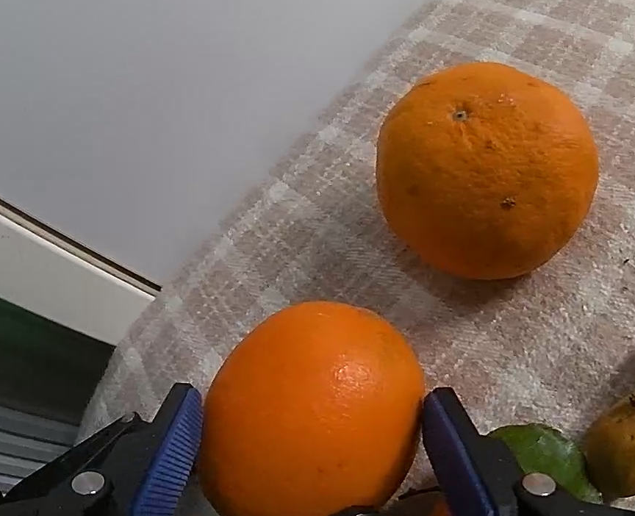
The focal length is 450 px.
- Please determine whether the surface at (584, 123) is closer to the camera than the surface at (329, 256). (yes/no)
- yes
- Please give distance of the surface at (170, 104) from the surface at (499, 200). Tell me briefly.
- The Euclidean distance from the surface at (170, 104) to the surface at (499, 200) measures 0.158 meters.
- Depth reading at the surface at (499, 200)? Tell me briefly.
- The surface at (499, 200) lies at roughly 0.116 meters from the camera.
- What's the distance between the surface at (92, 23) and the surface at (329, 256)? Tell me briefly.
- The surface at (92, 23) and the surface at (329, 256) sit about 0.146 meters from each other.
